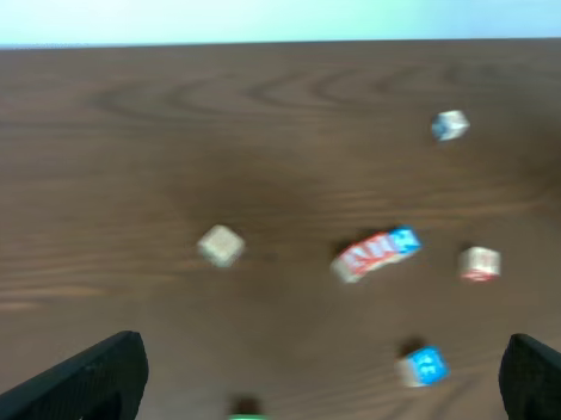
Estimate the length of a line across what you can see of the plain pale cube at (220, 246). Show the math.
Actual size: about 3.7 cm
Endpoints: (209, 258), (234, 233)
Apparent size = sqrt((234 - 209)^2 + (258 - 233)^2) = 35 px
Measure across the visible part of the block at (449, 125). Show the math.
Actual size: about 5.1 cm
Endpoints: (432, 125), (468, 125)
Apparent size = 468 - 432 = 36 px
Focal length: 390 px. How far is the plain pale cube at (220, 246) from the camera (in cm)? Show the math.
Distance from the camera = focal length * actual size / apparent size = 390 * 3.7 / 35 = 41.2 cm
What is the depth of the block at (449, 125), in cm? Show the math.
Distance from the camera = focal length * actual size / apparent size = 390 * 5.1 / 36 = 55.2 cm
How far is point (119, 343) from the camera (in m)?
0.085
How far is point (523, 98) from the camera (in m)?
0.671
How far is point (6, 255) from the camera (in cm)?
38.8
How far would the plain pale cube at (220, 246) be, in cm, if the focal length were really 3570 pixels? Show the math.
Distance from the camera = focal length * actual size / apparent size = 3570 * 3.7 / 35 = 377.4 cm
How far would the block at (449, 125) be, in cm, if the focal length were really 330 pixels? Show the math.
Distance from the camera = focal length * actual size / apparent size = 330 * 5.1 / 36 = 46.7 cm
